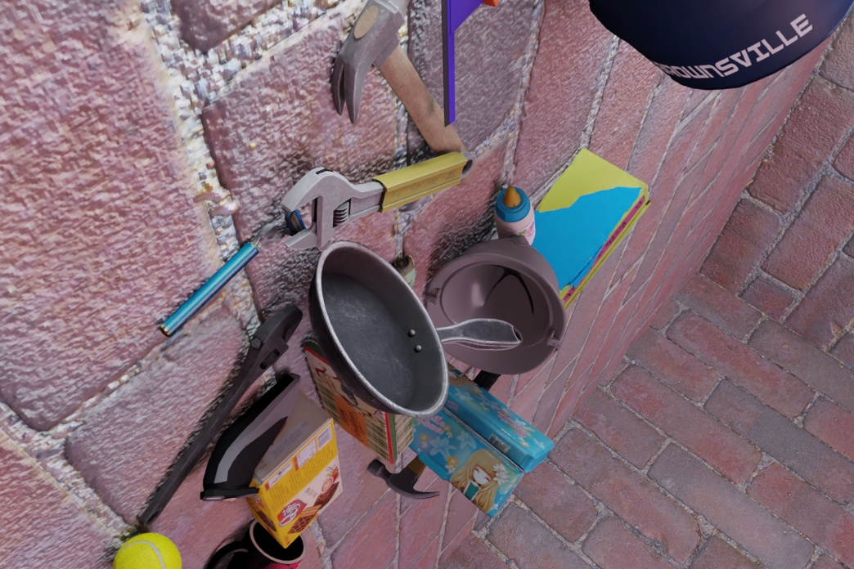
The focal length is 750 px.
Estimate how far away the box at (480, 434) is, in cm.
109.8
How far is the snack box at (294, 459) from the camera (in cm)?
90.2
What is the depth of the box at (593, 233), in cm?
112.0
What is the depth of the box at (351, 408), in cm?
85.9
